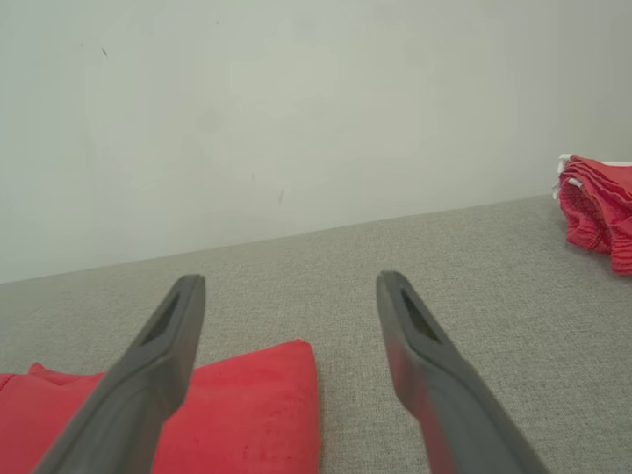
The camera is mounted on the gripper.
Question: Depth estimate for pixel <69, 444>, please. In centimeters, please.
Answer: 6.1 centimeters

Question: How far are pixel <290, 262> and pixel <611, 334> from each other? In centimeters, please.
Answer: 26.1 centimeters

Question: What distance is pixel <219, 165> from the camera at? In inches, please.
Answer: 25.2 inches

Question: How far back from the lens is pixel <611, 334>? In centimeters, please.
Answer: 25.0 centimeters

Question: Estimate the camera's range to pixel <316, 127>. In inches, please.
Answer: 23.9 inches

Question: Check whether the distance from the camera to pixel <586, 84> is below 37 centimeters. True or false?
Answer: false

